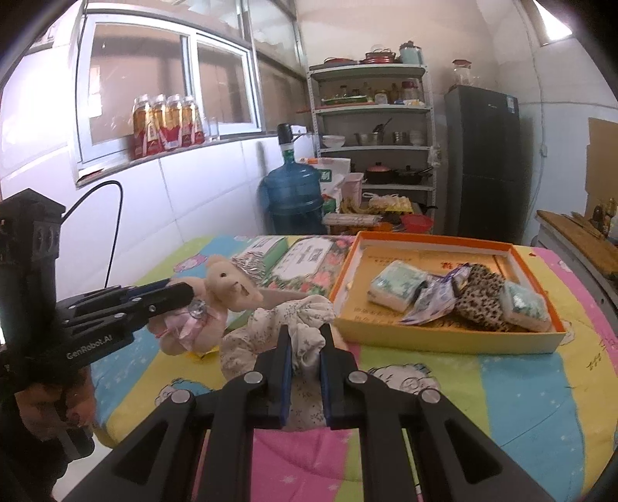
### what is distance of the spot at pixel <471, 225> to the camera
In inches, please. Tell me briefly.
Depth: 61.9 inches.

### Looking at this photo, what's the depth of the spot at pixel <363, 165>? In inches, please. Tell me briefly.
80.3 inches.

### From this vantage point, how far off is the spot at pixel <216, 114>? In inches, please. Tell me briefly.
Looks like 37.5 inches.

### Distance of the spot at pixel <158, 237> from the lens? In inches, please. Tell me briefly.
21.5 inches.

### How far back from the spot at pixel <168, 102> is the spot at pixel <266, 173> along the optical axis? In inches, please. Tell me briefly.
That's about 23.9 inches.

